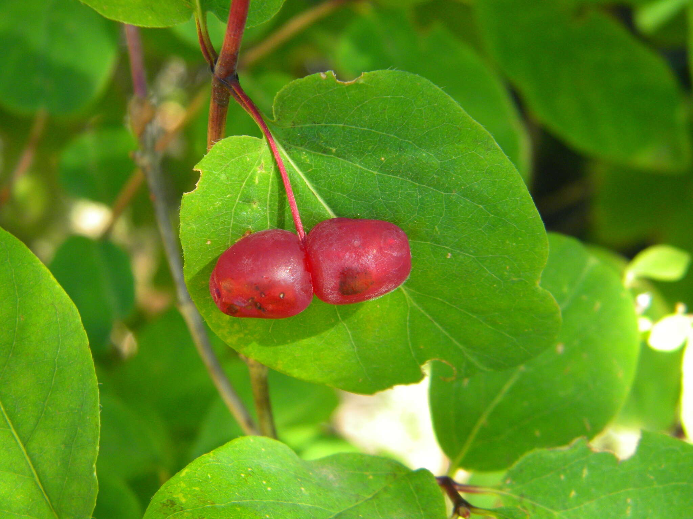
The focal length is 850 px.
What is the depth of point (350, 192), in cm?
6.8
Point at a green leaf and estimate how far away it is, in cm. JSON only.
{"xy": [405, 190], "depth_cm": 6.7}
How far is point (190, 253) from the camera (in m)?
0.066
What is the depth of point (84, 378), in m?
0.067
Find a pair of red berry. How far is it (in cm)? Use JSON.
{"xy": [310, 268], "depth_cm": 6.4}
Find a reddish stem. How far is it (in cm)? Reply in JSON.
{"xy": [273, 147], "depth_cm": 6.7}
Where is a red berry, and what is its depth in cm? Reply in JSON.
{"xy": [357, 260], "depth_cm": 6.3}
